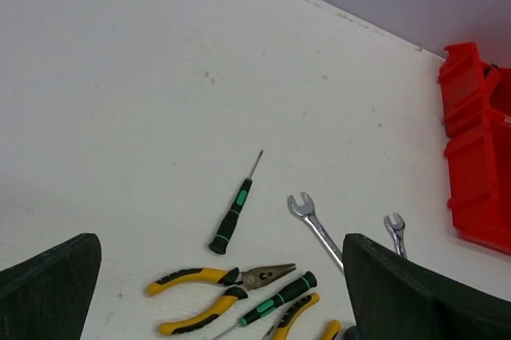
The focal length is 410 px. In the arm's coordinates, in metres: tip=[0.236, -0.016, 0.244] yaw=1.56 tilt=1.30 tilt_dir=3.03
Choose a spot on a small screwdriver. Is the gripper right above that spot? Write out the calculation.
Small screwdriver: at (218, 246)
Spot straight below the gripper: (132, 317)
Error right in the picture ≈ 0.079 m
Error up in the picture ≈ 0.074 m
Picture right, in the arm's axes = (cos(yaw), sin(yaw)) = (cos(1.56), sin(1.56)) = (0.011, 1.000)
Picture up, in the arm's axes = (-sin(yaw), cos(yaw)) = (-1.000, 0.011)
Move = error right × picture right + error up × picture up = 0.079 × (0.011, 1.000) + 0.074 × (-1.000, 0.011) = (-0.073, 0.080) m
New position = tip + move = (0.236, -0.016) + (-0.073, 0.080) = (0.163, 0.064) m
Length of the move = √((-0.073)² + 0.080²) = 0.108 m
Lined up (within 0.02 m)? 0.108 ≥ 0.02, so no
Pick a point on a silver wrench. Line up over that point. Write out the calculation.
Silver wrench: at (306, 213)
Spot straight below the gripper: (132, 317)
Error right in the picture ≈ 0.191 m
Error up in the picture ≈ 0.127 m
Picture right, in the arm's axes = (cos(yaw), sin(yaw)) = (cos(1.56), sin(1.56)) = (0.011, 1.000)
Picture up, in the arm's axes = (-sin(yaw), cos(yaw)) = (-1.000, 0.011)
Move = error right × picture right + error up × picture up = 0.191 × (0.011, 1.000) + 0.127 × (-1.000, 0.011) = (-0.125, 0.192) m
New position = tip + move = (0.236, -0.016) + (-0.125, 0.192) = (0.111, 0.176) m
Length of the move = √((-0.125)² + 0.192²) = 0.229 m
Lined up before moving (within 0.02 m)? 0.229 ≥ 0.02, so no
